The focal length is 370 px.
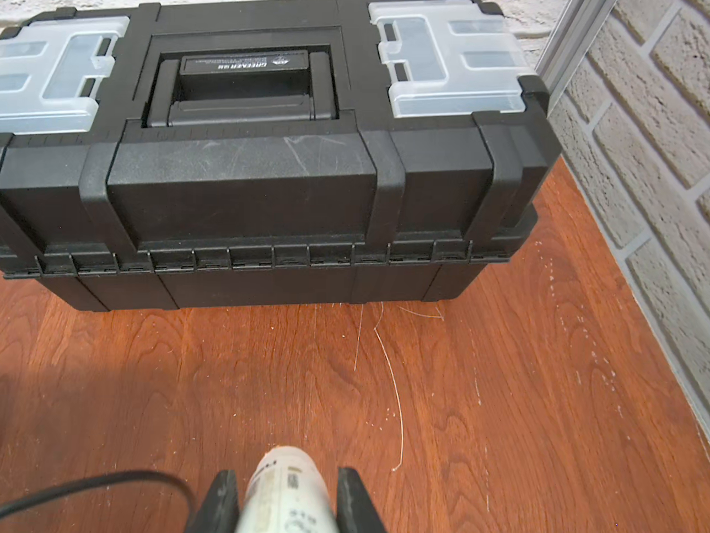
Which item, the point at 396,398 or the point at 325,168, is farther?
the point at 396,398

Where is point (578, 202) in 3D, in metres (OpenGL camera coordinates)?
(0.241, 0.065, -0.465)

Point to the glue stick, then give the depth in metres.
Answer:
[283, 529], 0.060 metres

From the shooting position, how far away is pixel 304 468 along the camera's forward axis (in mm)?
83

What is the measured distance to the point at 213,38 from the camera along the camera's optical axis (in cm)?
26.5

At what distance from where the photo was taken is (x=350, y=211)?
9.91 inches

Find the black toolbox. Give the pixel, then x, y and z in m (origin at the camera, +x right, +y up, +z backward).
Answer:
[249,186], at (-0.066, 0.046, -0.222)

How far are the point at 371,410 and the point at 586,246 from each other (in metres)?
0.283

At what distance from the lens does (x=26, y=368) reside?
0.968 ft

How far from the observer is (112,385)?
298 mm

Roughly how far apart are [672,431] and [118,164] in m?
0.458

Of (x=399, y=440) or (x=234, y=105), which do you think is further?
(x=399, y=440)

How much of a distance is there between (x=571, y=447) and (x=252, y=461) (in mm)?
258

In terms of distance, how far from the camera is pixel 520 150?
243 millimetres

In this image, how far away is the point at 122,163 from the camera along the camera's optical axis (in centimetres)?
20.6

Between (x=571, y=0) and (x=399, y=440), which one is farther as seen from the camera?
(x=571, y=0)

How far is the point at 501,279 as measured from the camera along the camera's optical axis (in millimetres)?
404

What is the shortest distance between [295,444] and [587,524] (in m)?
0.222

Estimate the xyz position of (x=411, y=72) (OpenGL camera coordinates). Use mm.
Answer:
(34, 119, -260)
